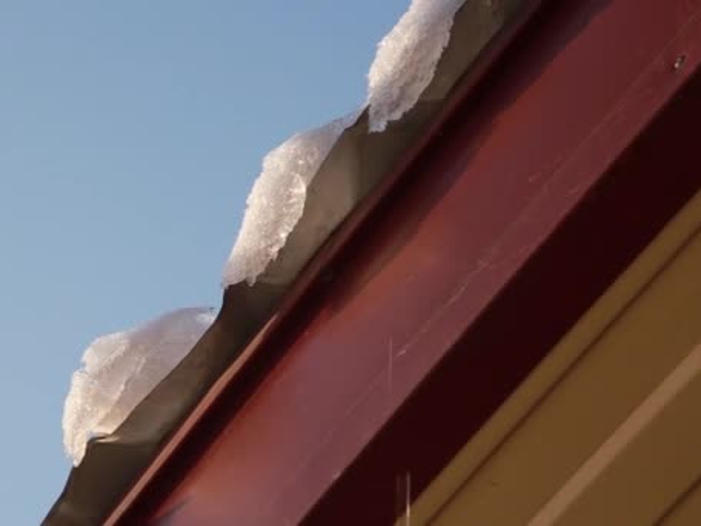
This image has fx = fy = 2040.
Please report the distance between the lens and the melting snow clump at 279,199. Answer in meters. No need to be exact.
2.98 m
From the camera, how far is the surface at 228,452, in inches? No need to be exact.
116 in
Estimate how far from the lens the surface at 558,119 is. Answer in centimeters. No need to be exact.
272 cm
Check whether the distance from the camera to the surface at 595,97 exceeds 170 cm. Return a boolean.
true
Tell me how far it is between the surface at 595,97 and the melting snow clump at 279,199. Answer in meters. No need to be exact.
0.52 m
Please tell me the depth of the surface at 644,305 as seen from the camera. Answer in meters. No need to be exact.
2.79 m
